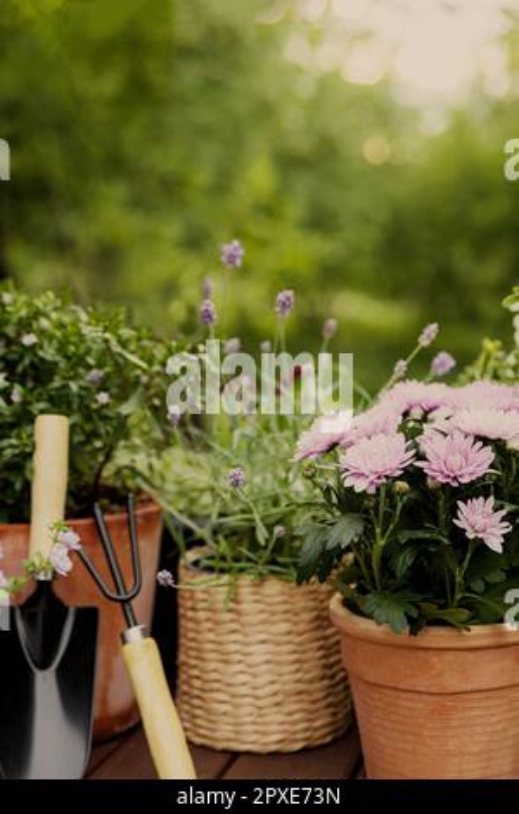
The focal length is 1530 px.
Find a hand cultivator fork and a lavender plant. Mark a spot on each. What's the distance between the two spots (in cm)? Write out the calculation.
Hand cultivator fork: pixel (142, 658), depth ≈ 121.2 cm
Lavender plant: pixel (236, 463), depth ≈ 140.5 cm
Offset in the image plane ≈ 16.4 cm
Depth offset = 140.5 − 121.2 = 19.3 cm
Distance = √(offset in the image plane² + depth offset²) = √(16.4² + 19.3²) = 25.3 cm
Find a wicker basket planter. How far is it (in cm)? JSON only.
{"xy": [258, 664], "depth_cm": 137.3}
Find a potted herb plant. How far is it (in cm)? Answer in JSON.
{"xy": [248, 579], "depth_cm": 136.7}
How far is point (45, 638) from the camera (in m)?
1.373
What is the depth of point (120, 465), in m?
1.507
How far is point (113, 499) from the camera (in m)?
1.511
